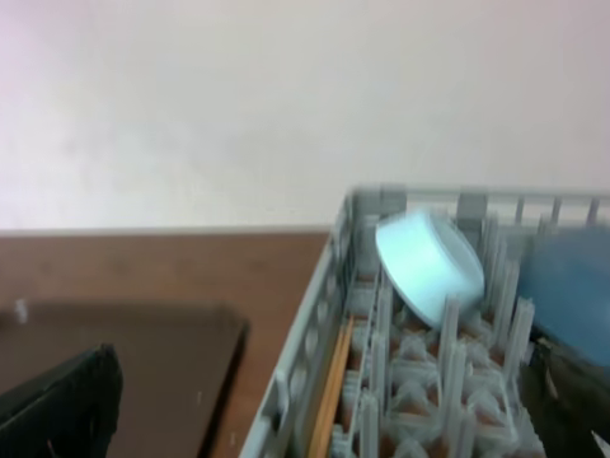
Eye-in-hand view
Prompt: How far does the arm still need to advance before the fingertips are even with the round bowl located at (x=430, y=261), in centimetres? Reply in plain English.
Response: Around 23.8cm forward.

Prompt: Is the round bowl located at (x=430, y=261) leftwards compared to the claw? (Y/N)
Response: N

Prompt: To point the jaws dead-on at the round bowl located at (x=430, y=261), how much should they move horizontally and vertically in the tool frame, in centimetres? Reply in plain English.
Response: Move the gripper 9.7cm right and 10.2cm down.

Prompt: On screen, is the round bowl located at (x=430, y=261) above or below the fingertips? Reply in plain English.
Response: In the frame, the round bowl located at (x=430, y=261) is above the fingertips.

